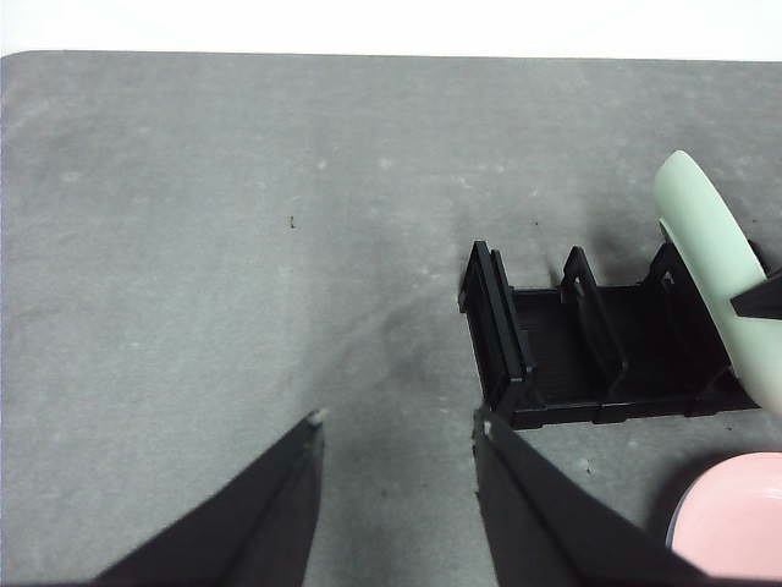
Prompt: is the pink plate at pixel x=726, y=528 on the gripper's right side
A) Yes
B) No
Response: A

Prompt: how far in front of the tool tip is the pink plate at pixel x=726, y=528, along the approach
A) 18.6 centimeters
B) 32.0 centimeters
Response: A

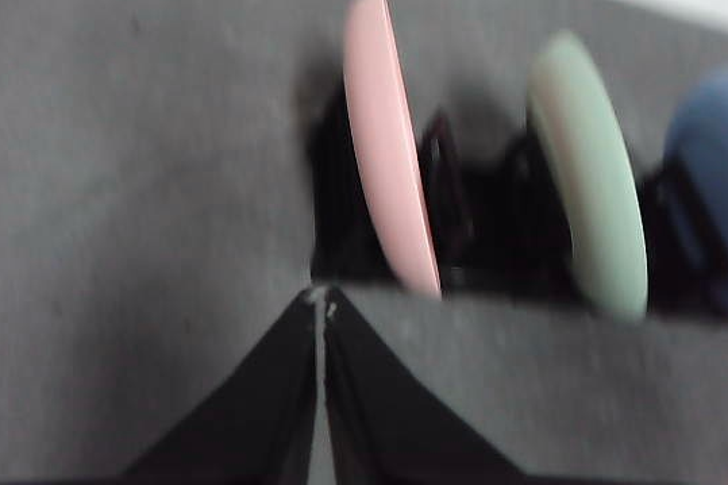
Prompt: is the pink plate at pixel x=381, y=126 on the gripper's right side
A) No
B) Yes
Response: B

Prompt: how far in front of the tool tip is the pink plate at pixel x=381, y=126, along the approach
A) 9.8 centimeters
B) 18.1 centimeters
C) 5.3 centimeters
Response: B

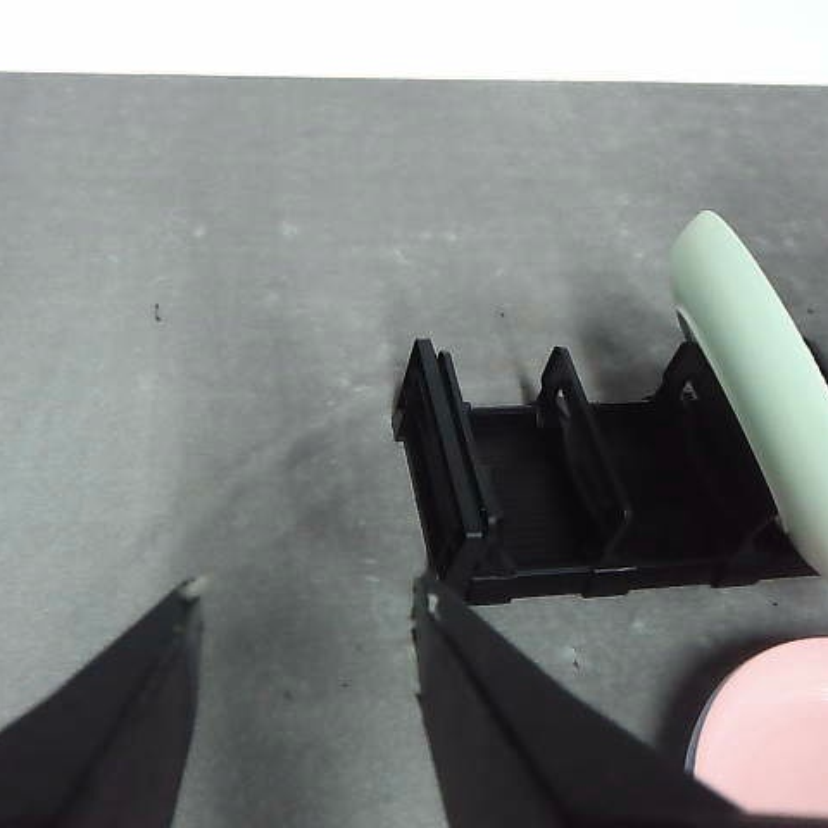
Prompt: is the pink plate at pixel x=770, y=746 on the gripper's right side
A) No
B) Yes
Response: B

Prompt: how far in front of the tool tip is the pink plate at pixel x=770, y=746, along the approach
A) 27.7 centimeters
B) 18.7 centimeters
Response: B

